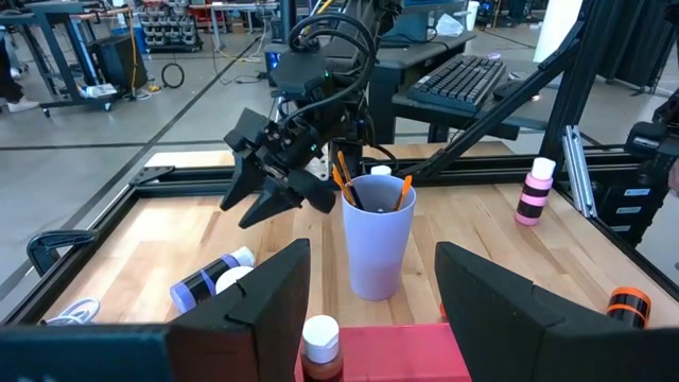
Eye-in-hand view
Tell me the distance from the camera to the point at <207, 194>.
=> Roughly 23.3 in.
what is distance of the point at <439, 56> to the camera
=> Roughly 39.1 in.
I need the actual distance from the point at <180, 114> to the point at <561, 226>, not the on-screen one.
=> Roughly 139.1 in.
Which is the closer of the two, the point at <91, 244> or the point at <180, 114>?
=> The point at <91, 244>.
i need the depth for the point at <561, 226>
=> Roughly 19.9 in.
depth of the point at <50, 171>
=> Roughly 96.5 in.
